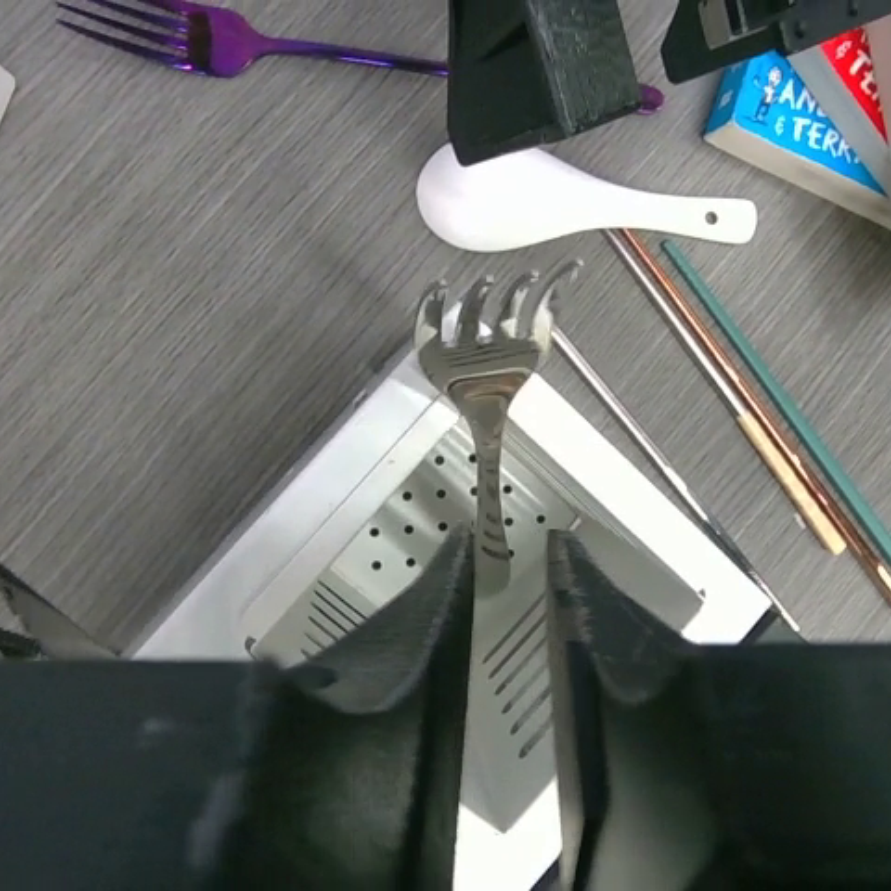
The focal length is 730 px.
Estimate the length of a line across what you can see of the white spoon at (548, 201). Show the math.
Physical size ≈ 13.9 cm
Edge pixels: (416, 196), (756, 211)
Size in pixels = √((756 - 416)² + (211 - 196)²) = 340 px
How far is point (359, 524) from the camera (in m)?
0.152
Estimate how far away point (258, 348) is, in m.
0.269
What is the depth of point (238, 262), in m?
0.265
